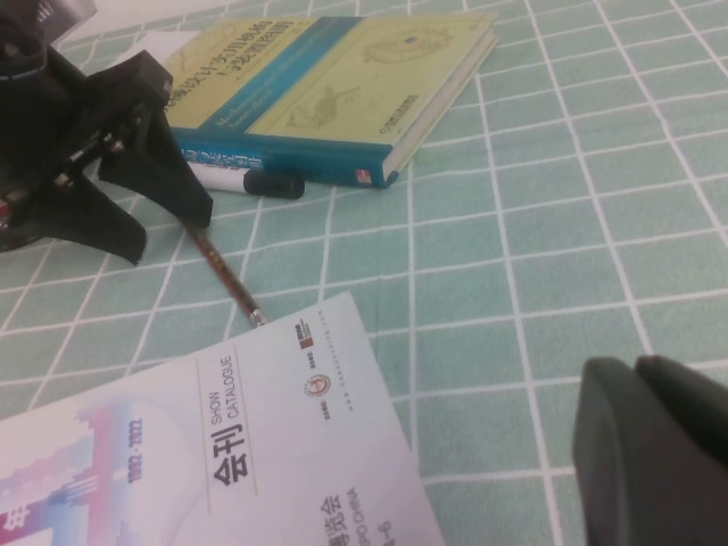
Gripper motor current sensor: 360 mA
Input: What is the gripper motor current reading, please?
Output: 360 mA
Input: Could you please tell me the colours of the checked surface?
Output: Green with white lines
Input: please estimate depth for the point at (662, 137)
Output: About 37.2 cm from the camera.
Input: What is the range offset of the black cap at (249, 181) behind the pen at (229, 279)?
Output: About 5.5 cm further away.
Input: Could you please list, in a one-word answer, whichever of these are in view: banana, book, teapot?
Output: Book
Input: If you measured straight from the point at (325, 378) to the pen at (229, 279) with a ruler, what would you get?
Output: Looks like 10.7 cm.
Input: What depth would a depth sensor at the camera report for the point at (374, 72)?
Output: Close to 46.4 cm.
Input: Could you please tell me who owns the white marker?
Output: I'm afraid I can't tell who owns the marker from a photo.
